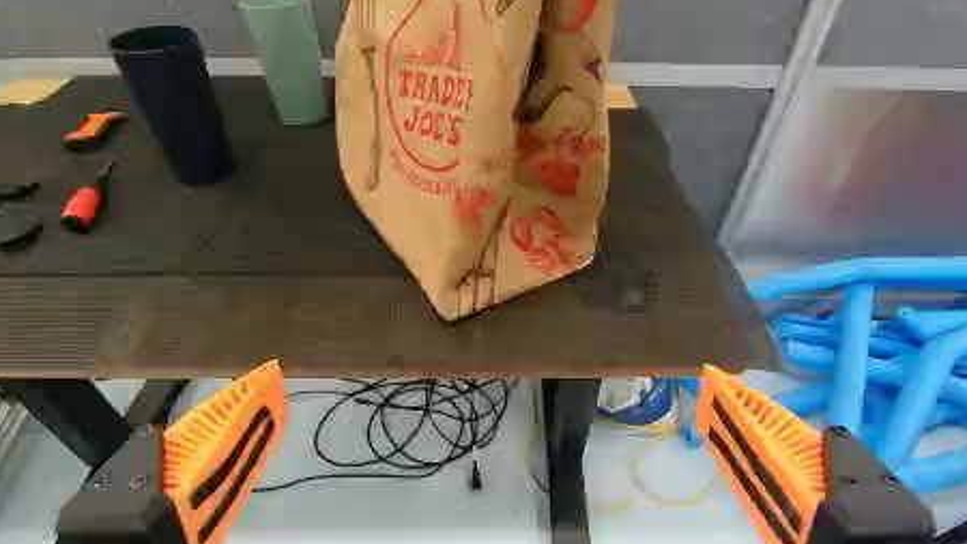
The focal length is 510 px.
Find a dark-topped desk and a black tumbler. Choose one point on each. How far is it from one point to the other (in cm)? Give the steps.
Dark-topped desk: at (67, 315), depth: about 47.1 cm
Black tumbler: at (172, 104), depth: about 56.4 cm
Gap across the image: about 23.0 cm
Depth gap = 56.4 - 47.1 = 9.3 cm
Distance = sqrt(gap across the image^2 + depth gap^2) = sqrt(23.0^2 + 9.3^2) = 24.8 cm
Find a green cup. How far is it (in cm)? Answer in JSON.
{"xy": [286, 59], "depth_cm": 68.8}
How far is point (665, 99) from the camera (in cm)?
94.6
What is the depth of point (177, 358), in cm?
43.7
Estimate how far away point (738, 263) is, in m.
1.229
